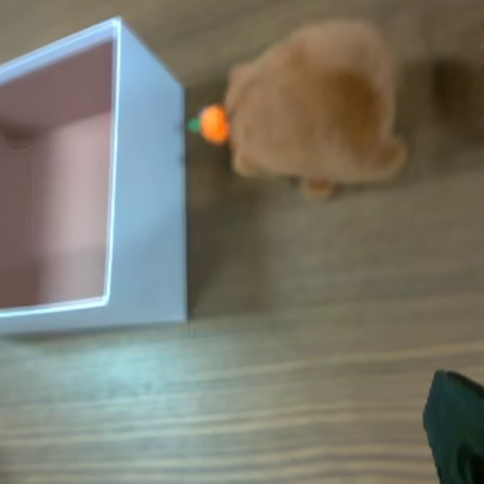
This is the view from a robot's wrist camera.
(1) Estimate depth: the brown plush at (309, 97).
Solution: Approx. 24.8 cm
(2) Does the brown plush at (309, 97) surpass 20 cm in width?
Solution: Nope
